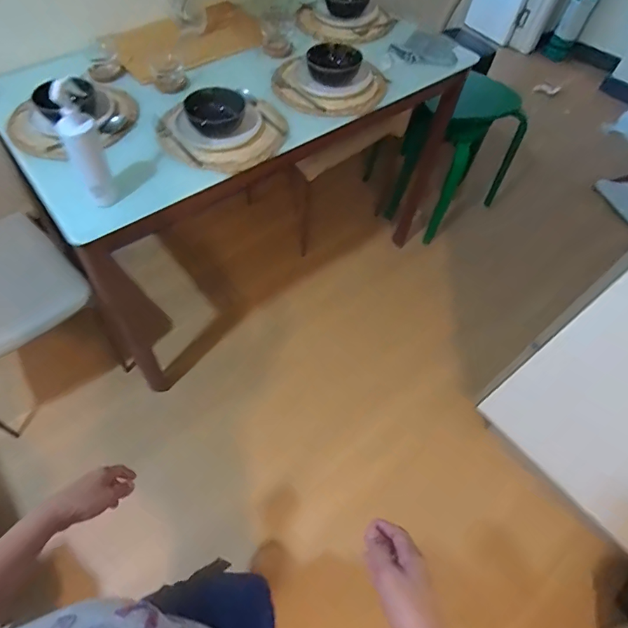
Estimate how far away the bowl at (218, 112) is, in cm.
94.3
